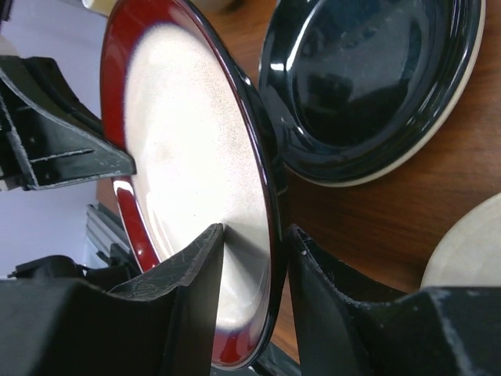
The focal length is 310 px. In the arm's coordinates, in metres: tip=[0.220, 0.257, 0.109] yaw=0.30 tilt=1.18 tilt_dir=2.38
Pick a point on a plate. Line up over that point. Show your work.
Plate: at (362, 77)
Where the gripper would land: (253, 229)
Offset right in the image: about 0.022 m
Offset up in the image: about 0.087 m
Image right, in the arm's axes = (cos(yaw), sin(yaw)) = (cos(0.30), sin(0.30)) = (0.955, 0.296)
Image up, in the arm's axes = (-sin(yaw), cos(yaw)) = (-0.296, 0.955)
Move = offset right * image right + offset up * image up = 0.022 * (0.955, 0.296) + 0.087 * (-0.296, 0.955) = (-0.005, 0.090) m
Goal = tip + move = (0.220, 0.257) + (-0.005, 0.090) = (0.215, 0.347) m
Distance to move = sqrt((-0.005)^2 + 0.090^2) = 0.090 m
Lined up before the move (within 0.02 m)? 0.090 >= 0.02, so no
